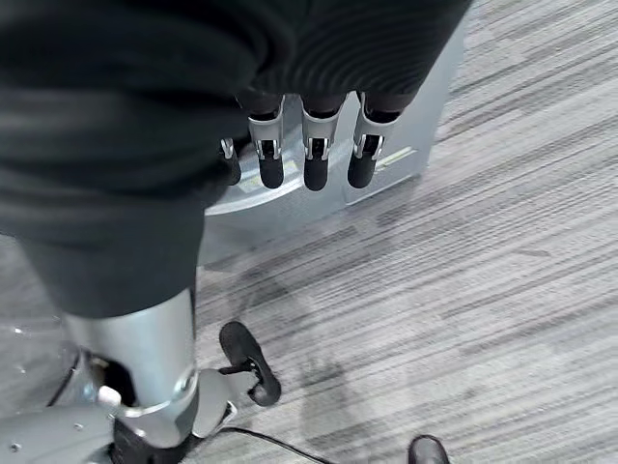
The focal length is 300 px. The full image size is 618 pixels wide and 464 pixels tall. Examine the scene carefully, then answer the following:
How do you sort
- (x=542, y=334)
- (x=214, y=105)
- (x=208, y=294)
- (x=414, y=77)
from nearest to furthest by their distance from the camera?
(x=214, y=105) → (x=414, y=77) → (x=542, y=334) → (x=208, y=294)

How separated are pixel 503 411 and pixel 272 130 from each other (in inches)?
24.27

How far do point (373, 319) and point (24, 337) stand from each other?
892mm

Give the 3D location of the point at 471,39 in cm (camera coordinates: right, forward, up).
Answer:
(41.8, 71.9, 48.9)

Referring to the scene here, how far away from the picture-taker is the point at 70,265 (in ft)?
0.29

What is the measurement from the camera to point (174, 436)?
22.0 cm

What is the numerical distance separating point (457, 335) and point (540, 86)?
0.55 metres

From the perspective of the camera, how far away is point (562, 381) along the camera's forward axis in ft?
1.65

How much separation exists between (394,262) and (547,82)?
19.73 inches

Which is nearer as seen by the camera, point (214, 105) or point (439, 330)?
point (214, 105)

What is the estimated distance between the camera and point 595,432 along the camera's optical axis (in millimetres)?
472

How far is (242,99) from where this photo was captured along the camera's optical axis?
10.7 cm

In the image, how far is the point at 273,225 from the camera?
60.5 centimetres

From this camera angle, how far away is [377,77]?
78mm

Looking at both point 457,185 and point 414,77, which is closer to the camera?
point 414,77

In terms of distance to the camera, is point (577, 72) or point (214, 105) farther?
point (577, 72)

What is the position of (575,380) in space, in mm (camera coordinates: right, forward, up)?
(464, 497, -220)

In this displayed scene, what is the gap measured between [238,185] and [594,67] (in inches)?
30.75

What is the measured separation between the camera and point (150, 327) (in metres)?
0.13

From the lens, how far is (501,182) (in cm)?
61.4

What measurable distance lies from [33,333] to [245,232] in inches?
26.31

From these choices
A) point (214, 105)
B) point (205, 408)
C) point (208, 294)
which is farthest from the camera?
point (208, 294)

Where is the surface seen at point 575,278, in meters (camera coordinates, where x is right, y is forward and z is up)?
(0.496, 0.536, -0.057)
